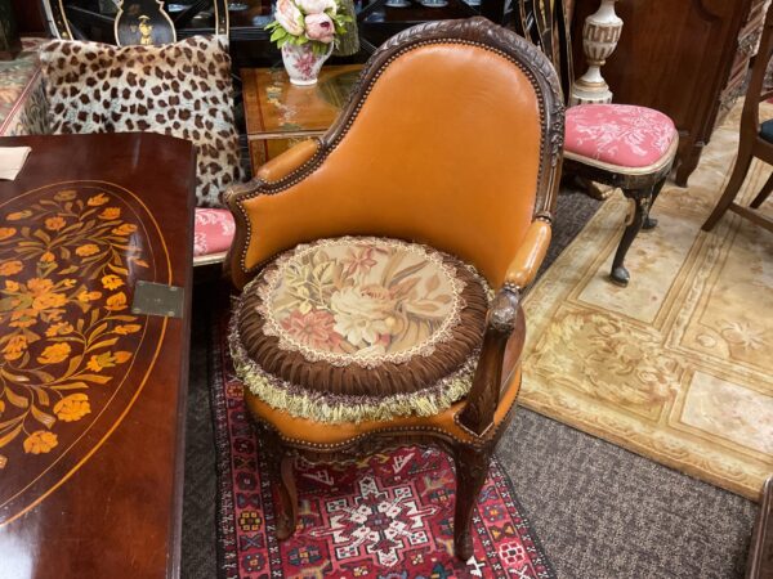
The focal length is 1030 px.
Tell me how wide the orange leather armchair is. (Unit: feet) Tell me briefly.
roughly 2 feet

Tell me if the white ceramic vase would slide into a 0.7 feet opening without touching the sides.
yes

How long is the orange leather armchair physically, in feet? Tell me briefly.
Probably 3 feet.

how far is the white ceramic vase @ (303, 63) from the orange leather armchair @ (424, 188) in real life
(Unit: feet) Tell me briefly.
~2 feet

